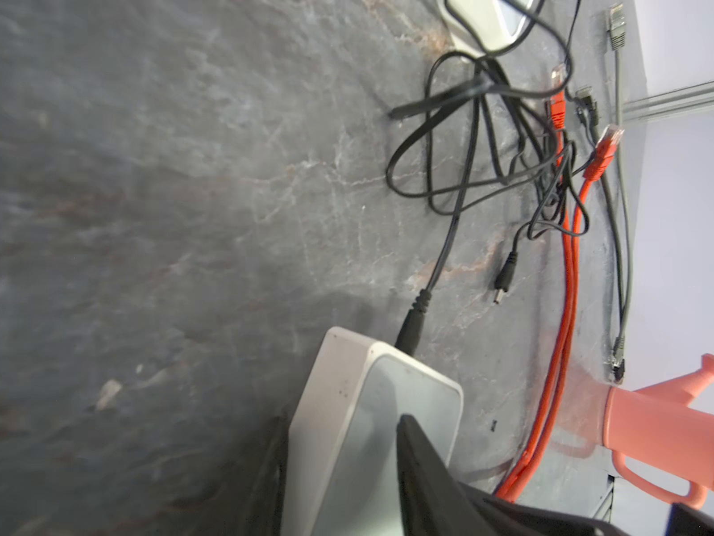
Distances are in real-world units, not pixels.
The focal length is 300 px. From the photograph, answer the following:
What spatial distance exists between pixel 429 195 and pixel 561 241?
21.3 centimetres

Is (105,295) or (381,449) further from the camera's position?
(381,449)

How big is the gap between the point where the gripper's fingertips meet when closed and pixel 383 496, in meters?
0.02

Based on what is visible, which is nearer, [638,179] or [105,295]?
[105,295]

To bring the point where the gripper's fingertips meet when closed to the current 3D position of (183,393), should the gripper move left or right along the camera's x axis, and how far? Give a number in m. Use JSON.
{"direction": "left", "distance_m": 0.039}

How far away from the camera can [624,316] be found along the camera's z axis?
0.52 metres

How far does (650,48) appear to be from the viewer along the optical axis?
0.56 m

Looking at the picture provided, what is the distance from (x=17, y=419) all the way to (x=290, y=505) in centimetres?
6.7

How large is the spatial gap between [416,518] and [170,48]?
0.12m

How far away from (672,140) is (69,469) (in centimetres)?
97.1

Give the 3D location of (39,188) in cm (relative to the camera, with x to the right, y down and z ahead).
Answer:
(-6.4, -1.5, 5.6)

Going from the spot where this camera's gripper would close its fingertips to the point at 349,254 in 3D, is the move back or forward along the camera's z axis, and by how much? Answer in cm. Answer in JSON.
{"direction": "forward", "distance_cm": 2.0}

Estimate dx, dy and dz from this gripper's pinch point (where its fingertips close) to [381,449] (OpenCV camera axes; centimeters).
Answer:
(1.5, 0.3, 0.1)

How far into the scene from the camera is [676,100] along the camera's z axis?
0.66m

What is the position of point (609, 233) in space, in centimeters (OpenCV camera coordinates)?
(35.0, -4.6, 44.5)

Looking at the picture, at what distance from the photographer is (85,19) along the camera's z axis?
0.06 m

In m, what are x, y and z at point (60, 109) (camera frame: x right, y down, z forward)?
(-0.061, -0.030, 0.057)

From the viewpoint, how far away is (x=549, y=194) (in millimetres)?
245

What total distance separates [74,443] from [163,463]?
21 millimetres

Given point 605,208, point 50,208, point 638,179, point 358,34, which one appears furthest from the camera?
point 638,179

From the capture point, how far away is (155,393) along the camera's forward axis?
0.239 ft

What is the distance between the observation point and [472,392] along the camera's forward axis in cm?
19.0

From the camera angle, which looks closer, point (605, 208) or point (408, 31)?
point (408, 31)

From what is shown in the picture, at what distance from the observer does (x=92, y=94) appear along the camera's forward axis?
60 millimetres

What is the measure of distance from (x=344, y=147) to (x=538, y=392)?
274mm

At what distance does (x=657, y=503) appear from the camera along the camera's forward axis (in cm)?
60.7

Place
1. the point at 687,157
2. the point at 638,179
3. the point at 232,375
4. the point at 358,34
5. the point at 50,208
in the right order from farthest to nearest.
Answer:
the point at 687,157 > the point at 638,179 > the point at 358,34 > the point at 232,375 > the point at 50,208
